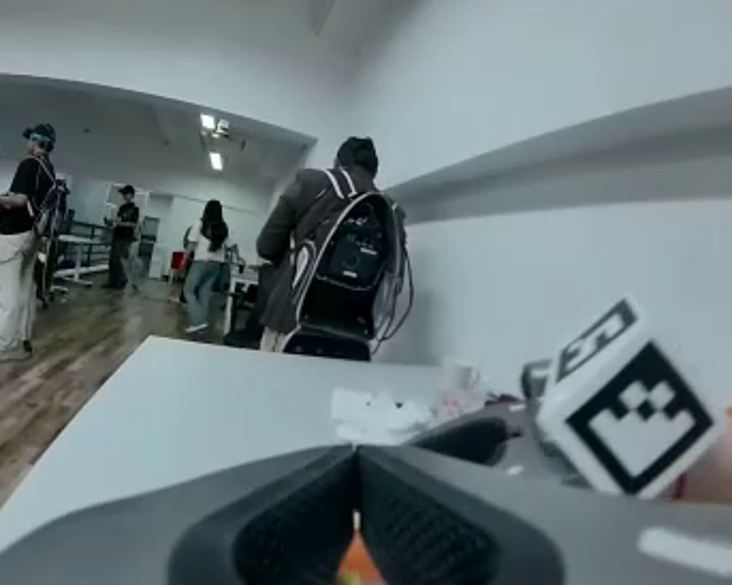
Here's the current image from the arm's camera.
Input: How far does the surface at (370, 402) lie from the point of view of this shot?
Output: 621 mm
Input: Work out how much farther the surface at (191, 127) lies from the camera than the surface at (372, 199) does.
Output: 3116 mm
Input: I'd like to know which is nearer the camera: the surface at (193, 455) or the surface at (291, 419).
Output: the surface at (193, 455)
